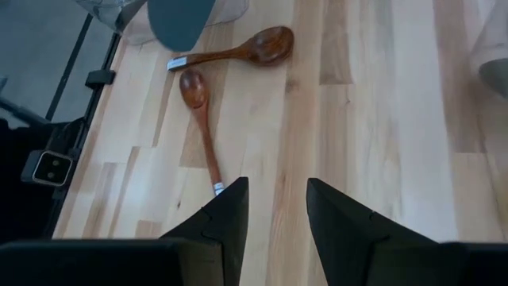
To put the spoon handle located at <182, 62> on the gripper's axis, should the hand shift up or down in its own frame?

In the tool frame, pointing straight at the spoon handle located at <182, 62> requires the gripper to move up.

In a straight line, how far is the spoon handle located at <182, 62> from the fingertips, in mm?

The spoon handle located at <182, 62> is located 338 mm from the end effector's fingertips.

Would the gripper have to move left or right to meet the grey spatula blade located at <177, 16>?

The side of the gripper that the grey spatula blade located at <177, 16> is on is the left.

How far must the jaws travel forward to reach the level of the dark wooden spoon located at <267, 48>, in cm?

The axial distance from the jaws to the dark wooden spoon located at <267, 48> is 27.1 cm.

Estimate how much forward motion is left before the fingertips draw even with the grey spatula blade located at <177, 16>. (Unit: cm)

The gripper's remaining advance to be level with the grey spatula blade located at <177, 16> is 26.4 cm.

